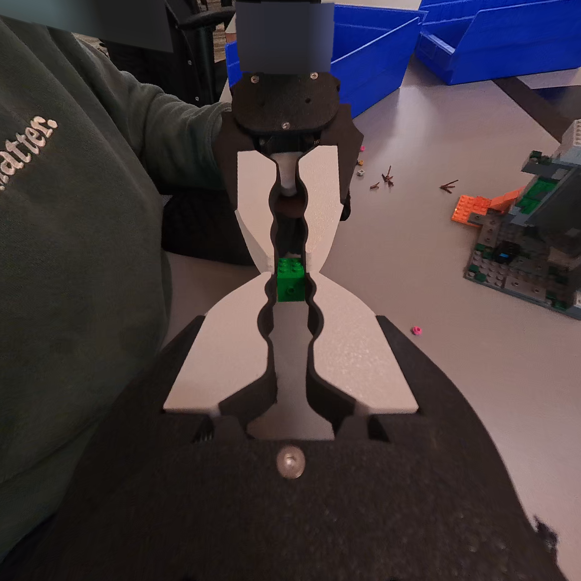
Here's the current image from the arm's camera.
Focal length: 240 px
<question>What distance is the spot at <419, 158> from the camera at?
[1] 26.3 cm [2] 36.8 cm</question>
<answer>[2] 36.8 cm</answer>
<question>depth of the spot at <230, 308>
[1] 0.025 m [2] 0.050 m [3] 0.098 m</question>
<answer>[3] 0.098 m</answer>
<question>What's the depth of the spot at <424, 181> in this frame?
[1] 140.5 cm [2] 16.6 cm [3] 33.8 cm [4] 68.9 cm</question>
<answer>[3] 33.8 cm</answer>
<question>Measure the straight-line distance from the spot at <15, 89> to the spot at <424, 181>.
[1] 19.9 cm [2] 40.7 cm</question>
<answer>[2] 40.7 cm</answer>
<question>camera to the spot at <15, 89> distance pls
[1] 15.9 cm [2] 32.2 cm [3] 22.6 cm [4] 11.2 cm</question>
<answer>[1] 15.9 cm</answer>
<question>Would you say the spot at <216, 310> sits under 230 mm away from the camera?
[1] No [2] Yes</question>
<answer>[2] Yes</answer>
